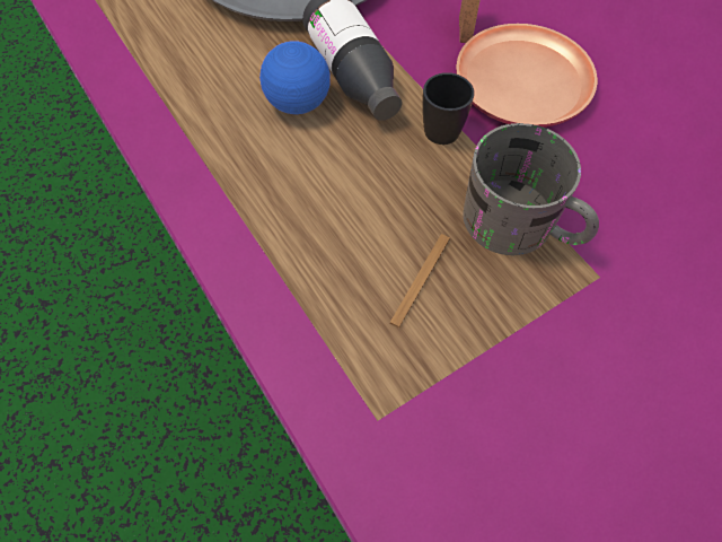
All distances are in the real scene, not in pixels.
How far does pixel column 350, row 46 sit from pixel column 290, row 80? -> 7.2 centimeters.
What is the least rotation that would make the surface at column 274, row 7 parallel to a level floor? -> 2°.
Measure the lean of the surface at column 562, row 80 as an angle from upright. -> 90°.
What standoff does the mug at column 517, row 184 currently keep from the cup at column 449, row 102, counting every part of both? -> 4.9 centimeters.
